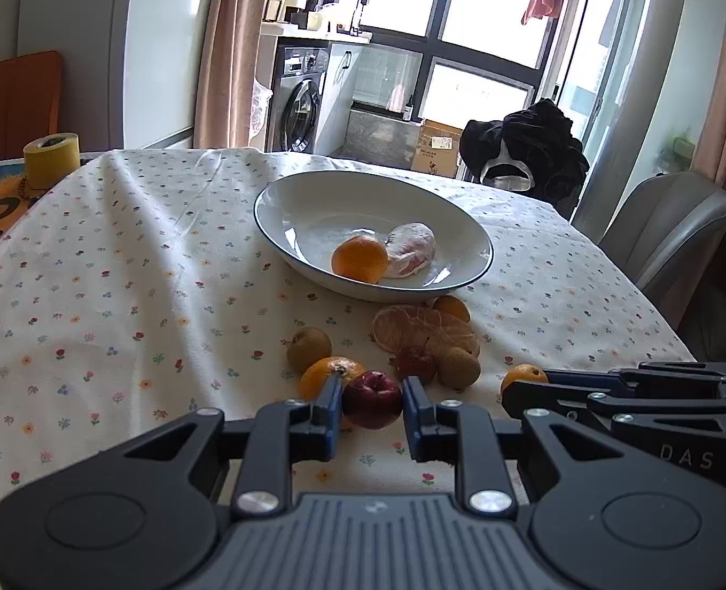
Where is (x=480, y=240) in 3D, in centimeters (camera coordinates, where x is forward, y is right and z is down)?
(34.8, 10.7, -5.0)

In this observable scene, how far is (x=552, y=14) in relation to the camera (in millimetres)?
1485

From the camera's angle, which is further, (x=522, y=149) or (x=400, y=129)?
(x=400, y=129)

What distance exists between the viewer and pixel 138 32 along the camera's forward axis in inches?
27.05

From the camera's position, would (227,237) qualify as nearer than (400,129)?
Yes

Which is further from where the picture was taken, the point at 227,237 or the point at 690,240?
the point at 690,240

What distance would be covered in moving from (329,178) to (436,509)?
374 mm

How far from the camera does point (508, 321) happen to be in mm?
317

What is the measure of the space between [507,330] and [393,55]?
281.1 cm

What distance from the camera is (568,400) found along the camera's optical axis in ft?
0.50

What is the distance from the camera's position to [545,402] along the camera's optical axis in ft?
0.52

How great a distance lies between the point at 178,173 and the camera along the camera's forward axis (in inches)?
17.00

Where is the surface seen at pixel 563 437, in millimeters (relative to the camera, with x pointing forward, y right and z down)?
(81, 47, 34)

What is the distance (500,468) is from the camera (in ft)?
0.22

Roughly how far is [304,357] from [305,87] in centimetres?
187.6

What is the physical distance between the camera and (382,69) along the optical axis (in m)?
2.58

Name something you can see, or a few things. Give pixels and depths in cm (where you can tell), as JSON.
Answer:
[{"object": "peeled pink pomelo segment", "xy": [410, 250], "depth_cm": 32.8}, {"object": "tall dark-framed window", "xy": [486, 15]}, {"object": "front-loading grey washing machine", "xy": [302, 106], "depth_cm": 180.3}, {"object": "small dark red apple", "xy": [374, 398], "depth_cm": 13.4}, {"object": "peeled flattened orange-coloured citrus", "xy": [422, 328], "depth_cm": 26.2}]

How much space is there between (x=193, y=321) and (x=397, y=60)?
287.4 centimetres
